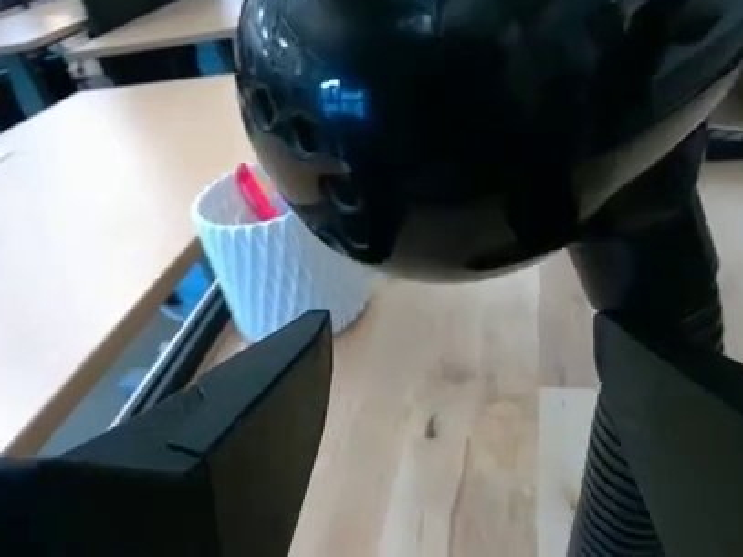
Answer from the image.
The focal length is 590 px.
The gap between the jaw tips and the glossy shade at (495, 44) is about 0.057 metres.
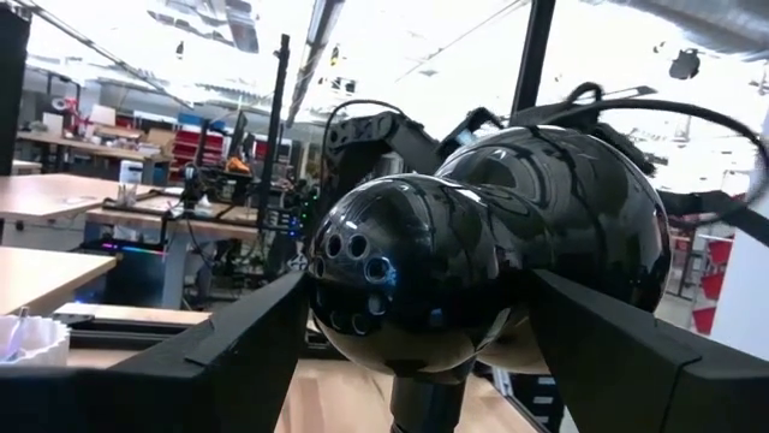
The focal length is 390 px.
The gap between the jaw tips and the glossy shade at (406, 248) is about 0.022 metres.
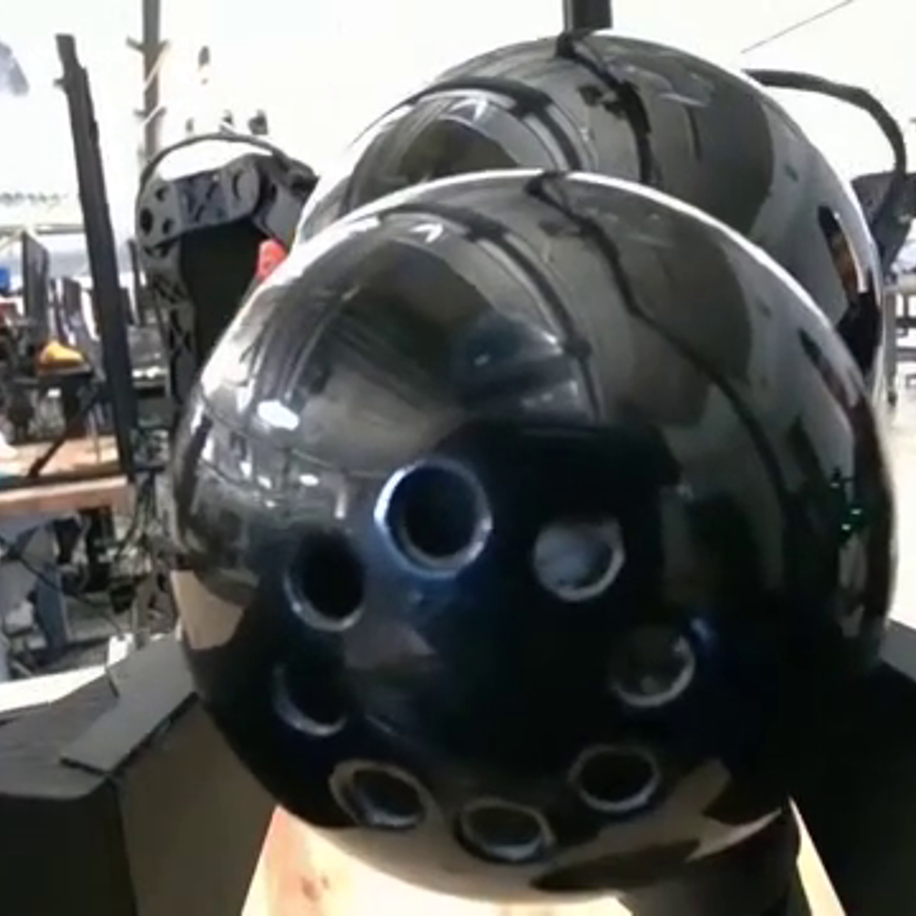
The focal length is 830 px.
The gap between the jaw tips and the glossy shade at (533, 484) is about 0.048 metres.
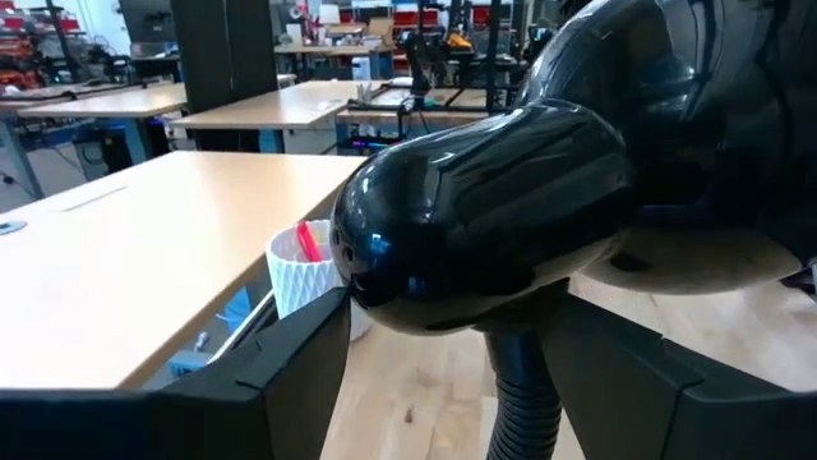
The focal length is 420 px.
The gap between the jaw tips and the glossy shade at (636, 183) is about 0.054 metres.
